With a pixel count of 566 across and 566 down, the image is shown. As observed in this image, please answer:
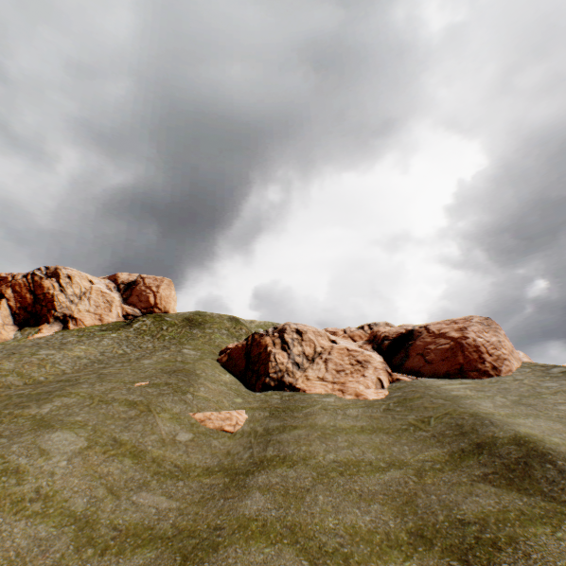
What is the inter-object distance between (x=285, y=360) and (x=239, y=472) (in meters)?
14.0

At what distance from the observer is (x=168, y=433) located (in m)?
13.7

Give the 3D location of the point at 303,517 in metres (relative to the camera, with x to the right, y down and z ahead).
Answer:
(0.53, 6.20, 7.85)

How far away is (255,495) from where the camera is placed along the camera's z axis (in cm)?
881

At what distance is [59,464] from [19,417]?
549 centimetres

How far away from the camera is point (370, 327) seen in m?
48.7

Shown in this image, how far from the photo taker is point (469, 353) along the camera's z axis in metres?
21.4

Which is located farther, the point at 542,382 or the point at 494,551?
the point at 542,382

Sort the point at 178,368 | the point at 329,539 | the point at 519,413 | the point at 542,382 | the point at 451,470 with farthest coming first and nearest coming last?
the point at 178,368, the point at 542,382, the point at 519,413, the point at 451,470, the point at 329,539

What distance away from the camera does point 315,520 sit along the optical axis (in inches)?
303

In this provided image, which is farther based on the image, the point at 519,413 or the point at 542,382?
the point at 542,382

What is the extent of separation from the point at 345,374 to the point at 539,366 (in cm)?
1250

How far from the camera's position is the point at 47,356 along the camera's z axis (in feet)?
89.4

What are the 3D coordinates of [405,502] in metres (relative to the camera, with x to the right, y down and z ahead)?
(3.31, 5.96, 8.13)

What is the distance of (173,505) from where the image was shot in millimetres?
9137

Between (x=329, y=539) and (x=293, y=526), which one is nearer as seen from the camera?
(x=329, y=539)

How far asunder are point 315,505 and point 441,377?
54.4ft

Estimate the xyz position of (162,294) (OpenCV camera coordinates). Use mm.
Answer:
(-21442, 2368, 53236)

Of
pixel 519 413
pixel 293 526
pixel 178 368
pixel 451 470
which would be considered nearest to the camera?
pixel 293 526

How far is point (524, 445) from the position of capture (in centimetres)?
890

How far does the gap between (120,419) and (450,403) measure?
15805 millimetres

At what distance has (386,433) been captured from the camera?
12756 mm

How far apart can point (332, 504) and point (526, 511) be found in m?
4.46
